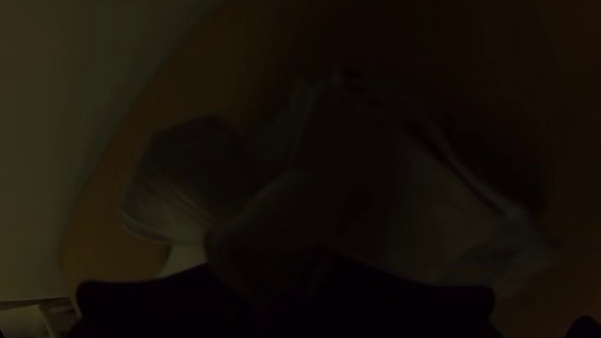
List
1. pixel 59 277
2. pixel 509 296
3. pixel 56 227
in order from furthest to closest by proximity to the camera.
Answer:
pixel 59 277 > pixel 56 227 > pixel 509 296

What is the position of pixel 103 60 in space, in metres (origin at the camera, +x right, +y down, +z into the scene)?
(-0.225, -0.129, 0.246)

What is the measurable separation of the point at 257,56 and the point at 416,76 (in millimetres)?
146

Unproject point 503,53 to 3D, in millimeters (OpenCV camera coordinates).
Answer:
(164, -93, 166)

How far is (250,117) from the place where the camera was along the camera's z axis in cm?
24.6

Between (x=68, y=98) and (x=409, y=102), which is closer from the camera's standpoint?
(x=409, y=102)

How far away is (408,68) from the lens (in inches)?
7.79

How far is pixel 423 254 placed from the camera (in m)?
0.155

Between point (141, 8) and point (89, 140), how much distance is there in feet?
0.678

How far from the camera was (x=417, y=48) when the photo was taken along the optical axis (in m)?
0.196

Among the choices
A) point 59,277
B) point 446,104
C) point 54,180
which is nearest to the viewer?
point 446,104

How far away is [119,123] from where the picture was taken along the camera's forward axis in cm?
33.1

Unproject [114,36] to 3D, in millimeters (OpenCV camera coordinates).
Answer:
(-205, -150, 234)

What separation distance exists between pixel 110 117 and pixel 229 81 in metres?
0.200

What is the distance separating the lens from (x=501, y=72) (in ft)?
0.551

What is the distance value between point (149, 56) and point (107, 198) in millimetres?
205

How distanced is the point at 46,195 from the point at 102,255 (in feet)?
0.473

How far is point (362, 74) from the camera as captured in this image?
21.1 centimetres

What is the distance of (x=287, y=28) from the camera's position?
242 mm

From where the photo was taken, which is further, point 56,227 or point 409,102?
point 56,227

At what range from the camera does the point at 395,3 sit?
20.5 centimetres

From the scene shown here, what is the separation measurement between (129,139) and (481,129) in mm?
381

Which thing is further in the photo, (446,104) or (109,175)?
(109,175)
